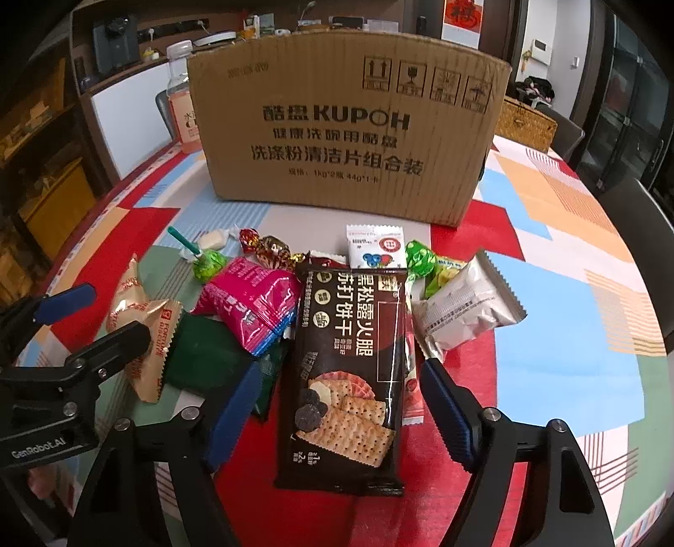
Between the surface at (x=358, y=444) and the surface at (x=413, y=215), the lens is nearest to the surface at (x=358, y=444).
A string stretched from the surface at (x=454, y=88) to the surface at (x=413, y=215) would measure 11 centimetres.
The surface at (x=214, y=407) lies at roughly 7 centimetres from the camera.
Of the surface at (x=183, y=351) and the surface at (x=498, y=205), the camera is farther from the surface at (x=498, y=205).
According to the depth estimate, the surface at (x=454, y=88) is 11 centimetres from the camera.
